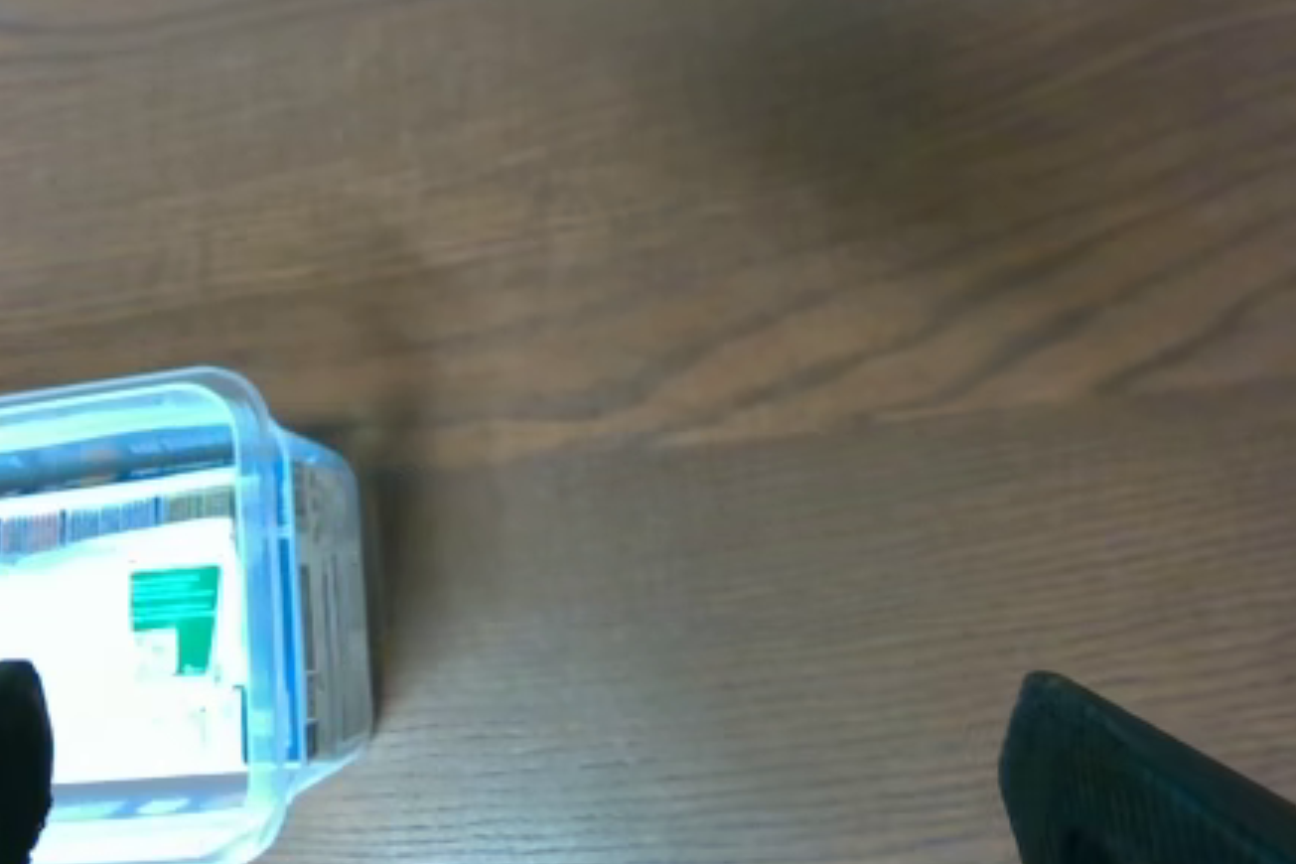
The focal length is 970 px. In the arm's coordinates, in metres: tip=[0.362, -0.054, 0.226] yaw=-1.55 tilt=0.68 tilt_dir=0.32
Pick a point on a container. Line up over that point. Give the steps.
Container: pixel (171, 814)
Where the gripper would land: (689, 648)
Gap right in the image ≈ -0.151 m
Gap up in the image ≈ -0.050 m
Image right, in the arm's axes = (cos(yaw), sin(yaw)) = (cos(-1.55), sin(-1.55)) = (0.021, -1.000)
Image up, in the arm's axes = (-sin(yaw), cos(yaw)) = (1.000, 0.021)
Move = gap right × image right + gap up × image up = -0.151 × (0.021, -1.000) + (-0.050) × (1.000, 0.021) = (-0.053, 0.150) m
Target = tip + move = (0.362, -0.054) + (-0.053, 0.150) = (0.309, 0.096) m
Length of the move = √((-0.053)² + 0.150²) = 0.159 m
Lined up before moving (within 0.02 m)? 0.159 ≥ 0.02, so no
